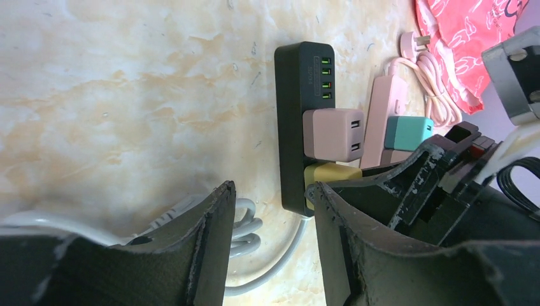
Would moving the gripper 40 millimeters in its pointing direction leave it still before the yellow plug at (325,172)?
yep

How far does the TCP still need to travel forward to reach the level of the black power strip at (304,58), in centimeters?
13 centimeters

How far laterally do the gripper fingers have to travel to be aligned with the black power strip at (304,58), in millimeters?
right 25 millimeters

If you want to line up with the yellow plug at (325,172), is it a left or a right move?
right

